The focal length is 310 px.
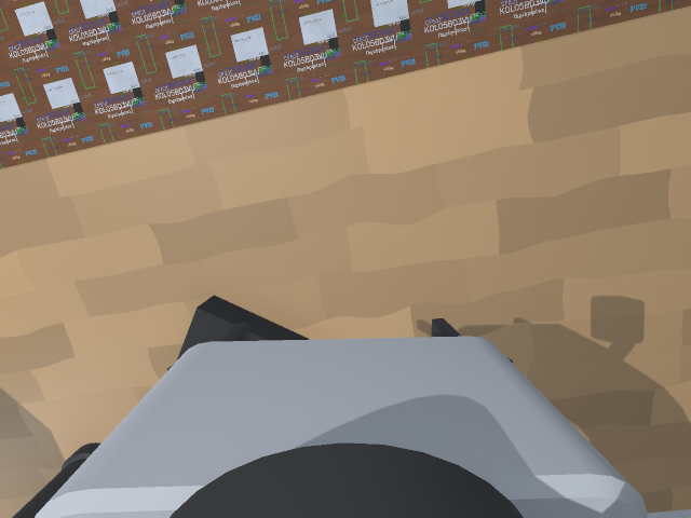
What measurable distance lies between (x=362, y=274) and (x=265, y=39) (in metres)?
0.842

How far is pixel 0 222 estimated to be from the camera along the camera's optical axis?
0.351m

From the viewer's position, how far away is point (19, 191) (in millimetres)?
341

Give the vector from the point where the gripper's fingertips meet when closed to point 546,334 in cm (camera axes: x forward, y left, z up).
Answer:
(18.3, -22.9, -4.7)

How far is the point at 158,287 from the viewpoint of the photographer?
1.179 feet

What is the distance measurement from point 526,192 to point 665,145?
13.1 cm

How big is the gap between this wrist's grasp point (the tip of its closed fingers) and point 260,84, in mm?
926

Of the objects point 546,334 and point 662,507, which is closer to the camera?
point 546,334

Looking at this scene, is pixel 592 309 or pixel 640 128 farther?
pixel 592 309

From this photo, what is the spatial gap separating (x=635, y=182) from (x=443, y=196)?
186 millimetres

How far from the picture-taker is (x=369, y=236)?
0.332 m

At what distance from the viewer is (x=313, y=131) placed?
310 millimetres

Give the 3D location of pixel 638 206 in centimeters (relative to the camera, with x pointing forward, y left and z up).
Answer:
(30.9, -29.4, 5.3)

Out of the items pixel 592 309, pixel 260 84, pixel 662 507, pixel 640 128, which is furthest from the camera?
pixel 260 84

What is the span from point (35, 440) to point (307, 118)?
563 millimetres

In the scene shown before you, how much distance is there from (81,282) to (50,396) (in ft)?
0.578

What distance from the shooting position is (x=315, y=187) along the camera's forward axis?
0.323m

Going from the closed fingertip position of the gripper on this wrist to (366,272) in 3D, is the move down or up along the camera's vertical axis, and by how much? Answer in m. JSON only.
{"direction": "up", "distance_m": 0.022}

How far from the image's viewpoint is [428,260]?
0.334 m

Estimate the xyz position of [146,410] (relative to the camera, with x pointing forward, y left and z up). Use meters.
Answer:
(0.074, 0.048, -0.036)

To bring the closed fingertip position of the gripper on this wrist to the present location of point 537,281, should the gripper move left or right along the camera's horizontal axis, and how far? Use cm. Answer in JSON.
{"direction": "right", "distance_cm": 20.9}

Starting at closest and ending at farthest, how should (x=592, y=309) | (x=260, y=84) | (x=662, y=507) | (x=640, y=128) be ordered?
(x=640, y=128), (x=592, y=309), (x=662, y=507), (x=260, y=84)

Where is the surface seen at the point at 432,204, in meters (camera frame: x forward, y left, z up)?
(0.320, -0.090, 0.057)

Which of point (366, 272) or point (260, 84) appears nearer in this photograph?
point (366, 272)

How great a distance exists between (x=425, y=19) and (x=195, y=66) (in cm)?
64.9

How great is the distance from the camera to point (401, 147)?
0.309 metres

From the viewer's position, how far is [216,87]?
2.914ft
